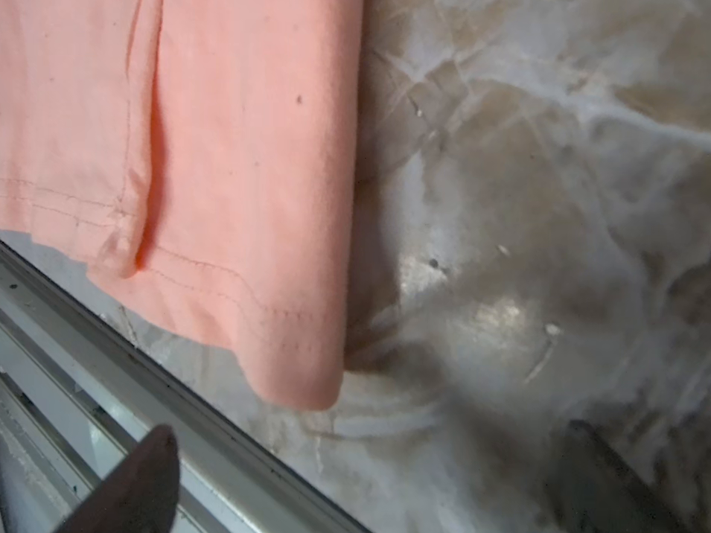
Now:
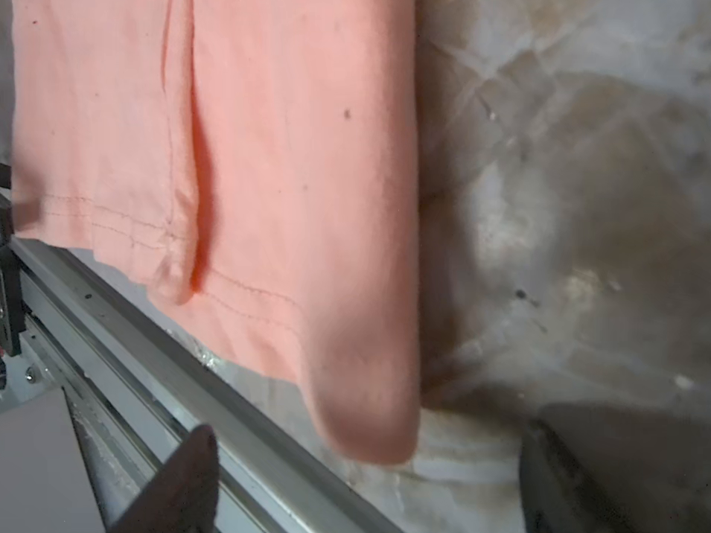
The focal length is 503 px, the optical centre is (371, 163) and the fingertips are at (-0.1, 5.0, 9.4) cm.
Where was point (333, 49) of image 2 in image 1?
[291, 45]
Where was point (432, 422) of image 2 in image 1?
[352, 382]
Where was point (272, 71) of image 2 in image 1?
[234, 64]
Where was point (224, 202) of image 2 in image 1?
[175, 183]
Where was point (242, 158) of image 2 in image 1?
[197, 142]
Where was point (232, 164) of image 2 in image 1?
[187, 148]
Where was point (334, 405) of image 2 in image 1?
[269, 364]
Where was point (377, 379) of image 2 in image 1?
[310, 339]
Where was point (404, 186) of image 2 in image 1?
[343, 164]
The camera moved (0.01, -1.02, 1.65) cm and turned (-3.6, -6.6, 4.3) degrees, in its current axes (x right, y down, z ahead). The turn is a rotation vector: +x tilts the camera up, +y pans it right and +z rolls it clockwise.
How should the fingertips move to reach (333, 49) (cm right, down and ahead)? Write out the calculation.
In image 1: (291, 45)
Lens distortion: small
With the camera's turn undone = (291, 45) rotated by (3.6, 6.6, -4.3) degrees = (339, 17)
Disparity in y = 17 - 49 = -32 px
Pixels from centre = 17 - 163 = -146 px
Depth = (focal length * move down - pixels from centre * move ahead) / disparity = (503 * (-1.02) - (-146) * 1.65) / (-32) = (-513.06 - (-240.9)) / (-32) = -272.16 / (-32) = 8.5 cm
Right of the camera = (x - centre x) * depth / focal length = (333 - 371) * 8.5 / 503 = -0.6 cm
Down from the camera = (y - centre y) * depth / focal length = (49 - 163) * 8.5 / 503 = -1.9 cm
Offset = (right, down, depth) - fingertips = (-0.6, -1.9, 8.5) - (-0.1, 5.0, 9.4) = (-0.5, -6.9, -0.9) cm
Is that point where the fingertips would close? no
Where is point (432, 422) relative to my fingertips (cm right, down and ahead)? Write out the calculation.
In image 1: (352, 382)
Lens distortion: small
With the camera's turn undone = (352, 382) rotated by (3.6, 6.6, -4.3) degrees = (425, 345)
Disparity in y = 345 - 422 = -77 px
Pixels from centre = 345 - 163 = 182 px
Depth = (focal length * move down - pixels from centre * move ahead) / disparity = (503 * (-1.02) - 182 * 1.65) / (-77) = (-513.06 - 300.3) / (-77) = -813.36 / (-77) = 10.6 cm
Right of the camera ≈ 1.3 cm
Down from the camera ≈ 5.1 cm
Offset = (right, down, depth) - fingertips = (1.3, 5.1, 10.6) - (-0.1, 5.0, 9.4) = (1.4, 0.1, 1.2) cm
Is that point where the fingertips would close? maybe
